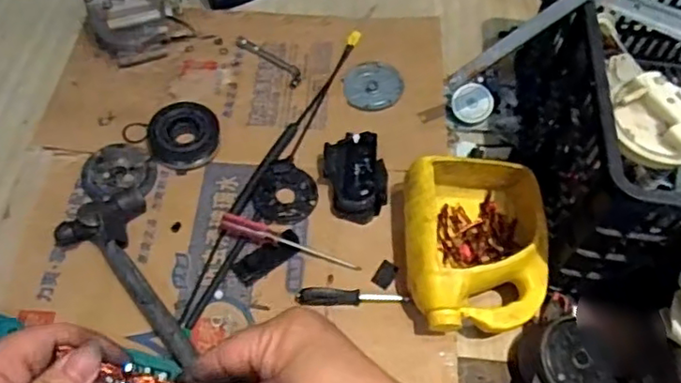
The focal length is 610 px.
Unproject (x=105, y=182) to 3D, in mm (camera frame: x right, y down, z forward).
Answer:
(-349, -13, 903)

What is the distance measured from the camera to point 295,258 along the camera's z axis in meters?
0.840

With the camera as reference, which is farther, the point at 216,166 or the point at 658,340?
the point at 216,166

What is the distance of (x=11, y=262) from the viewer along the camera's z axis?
0.841 meters

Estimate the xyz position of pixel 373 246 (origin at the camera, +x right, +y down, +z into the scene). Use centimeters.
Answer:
(4.7, 7.7, 85.6)

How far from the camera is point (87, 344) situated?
0.993ft

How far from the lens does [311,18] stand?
113.6cm

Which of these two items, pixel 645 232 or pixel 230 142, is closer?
pixel 645 232

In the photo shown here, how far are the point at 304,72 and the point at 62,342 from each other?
31.63 inches

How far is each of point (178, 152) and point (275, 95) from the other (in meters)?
0.197

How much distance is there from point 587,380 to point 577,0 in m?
0.468

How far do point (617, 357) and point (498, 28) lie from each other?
2.160 feet

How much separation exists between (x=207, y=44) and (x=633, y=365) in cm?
84.0

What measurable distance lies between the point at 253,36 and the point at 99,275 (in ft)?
1.658

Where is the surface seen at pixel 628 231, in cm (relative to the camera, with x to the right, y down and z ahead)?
(32.4, 4.5, 68.2)

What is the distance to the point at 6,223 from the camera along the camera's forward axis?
86.8cm

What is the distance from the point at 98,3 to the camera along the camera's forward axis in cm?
97.2

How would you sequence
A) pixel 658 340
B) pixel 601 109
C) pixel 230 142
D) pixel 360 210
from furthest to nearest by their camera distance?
pixel 230 142 > pixel 360 210 > pixel 658 340 > pixel 601 109

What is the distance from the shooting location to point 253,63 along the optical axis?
1.063 metres

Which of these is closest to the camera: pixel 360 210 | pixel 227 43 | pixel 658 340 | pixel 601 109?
pixel 601 109

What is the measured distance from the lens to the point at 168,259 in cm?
84.7

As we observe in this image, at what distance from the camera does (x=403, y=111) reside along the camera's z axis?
1.002 meters
